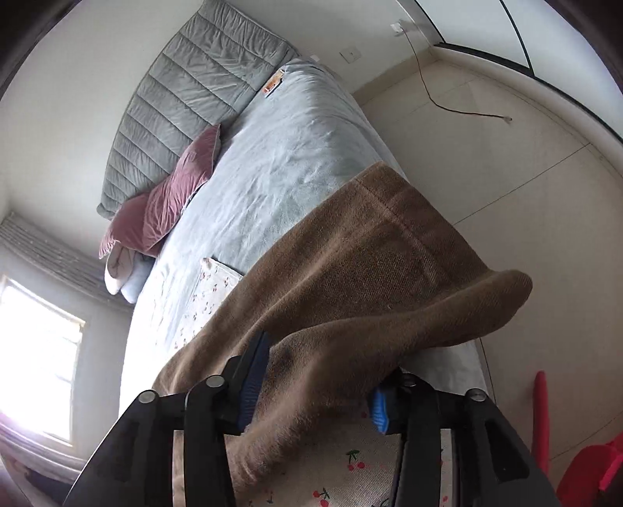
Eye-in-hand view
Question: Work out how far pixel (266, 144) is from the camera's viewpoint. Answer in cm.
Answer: 41.3 cm from the camera.

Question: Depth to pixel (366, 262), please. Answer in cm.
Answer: I'd estimate 12.8 cm.

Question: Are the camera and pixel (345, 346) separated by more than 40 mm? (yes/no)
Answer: yes

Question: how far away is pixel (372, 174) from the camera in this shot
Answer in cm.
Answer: Looks like 14.8 cm.

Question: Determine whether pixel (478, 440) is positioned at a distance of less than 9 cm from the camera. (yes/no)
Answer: yes

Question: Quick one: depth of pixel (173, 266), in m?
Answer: About 0.612 m.

